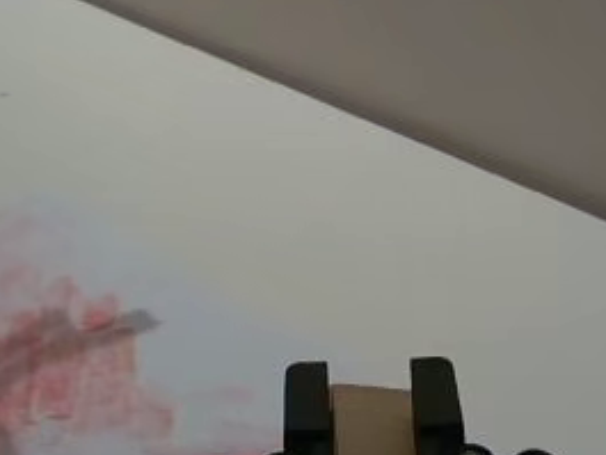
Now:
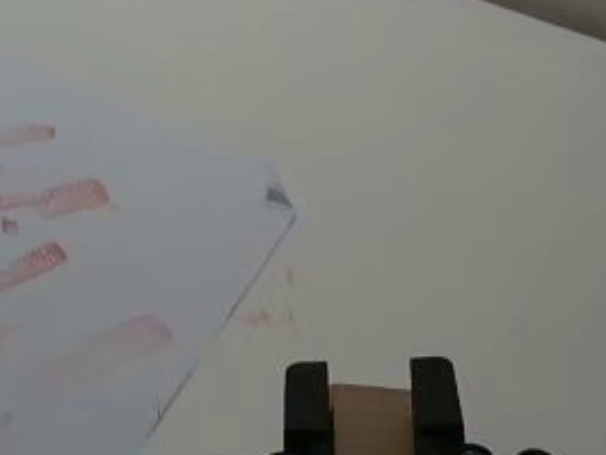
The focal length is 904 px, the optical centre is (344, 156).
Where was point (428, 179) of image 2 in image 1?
out of view
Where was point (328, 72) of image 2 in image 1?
out of view
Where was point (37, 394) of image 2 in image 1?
out of view
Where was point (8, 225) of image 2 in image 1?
out of view
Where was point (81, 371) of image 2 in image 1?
out of view
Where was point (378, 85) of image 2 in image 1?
out of view
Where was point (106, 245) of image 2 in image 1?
out of view
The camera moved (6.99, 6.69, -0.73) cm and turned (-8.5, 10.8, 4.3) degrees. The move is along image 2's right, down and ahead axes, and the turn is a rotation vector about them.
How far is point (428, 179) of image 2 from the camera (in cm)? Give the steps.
Same point in image 1: out of view, so can't triangulate
Depth by eye ≈ 31.4 cm
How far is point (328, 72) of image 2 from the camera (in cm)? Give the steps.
Same point in image 1: out of view, so can't triangulate
Depth by eye ≈ 34.6 cm
